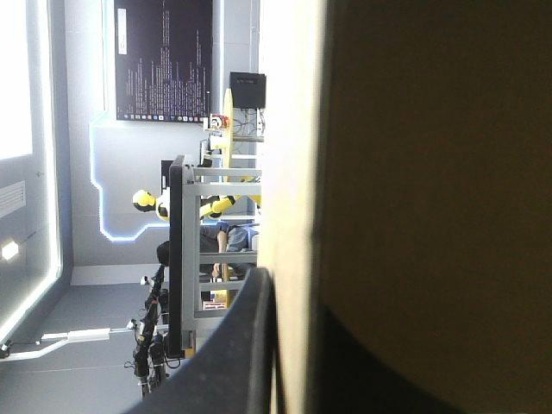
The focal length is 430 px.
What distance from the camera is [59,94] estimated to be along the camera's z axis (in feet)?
15.85

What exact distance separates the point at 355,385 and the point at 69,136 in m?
5.55

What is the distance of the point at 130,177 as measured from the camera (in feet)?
17.02

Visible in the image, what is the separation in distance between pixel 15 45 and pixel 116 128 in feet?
4.27

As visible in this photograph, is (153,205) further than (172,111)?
No

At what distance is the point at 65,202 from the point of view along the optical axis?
16.339 feet

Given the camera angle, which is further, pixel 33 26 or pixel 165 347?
pixel 33 26

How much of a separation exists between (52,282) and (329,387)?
5191mm

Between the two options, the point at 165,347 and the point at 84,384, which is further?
the point at 84,384

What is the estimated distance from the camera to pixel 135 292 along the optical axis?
4903 mm

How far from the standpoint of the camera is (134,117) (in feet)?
16.83

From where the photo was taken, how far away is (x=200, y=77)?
5.21m

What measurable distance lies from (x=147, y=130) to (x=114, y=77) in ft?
2.33

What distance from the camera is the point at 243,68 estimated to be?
17.470 ft

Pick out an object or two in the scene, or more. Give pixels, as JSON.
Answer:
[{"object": "board", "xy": [430, 216]}]

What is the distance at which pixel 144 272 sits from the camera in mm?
5249

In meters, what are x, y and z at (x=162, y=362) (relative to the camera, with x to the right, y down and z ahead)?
(-0.467, 0.751, 1.824)

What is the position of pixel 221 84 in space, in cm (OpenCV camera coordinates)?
(-63.7, -125.1, 528.5)
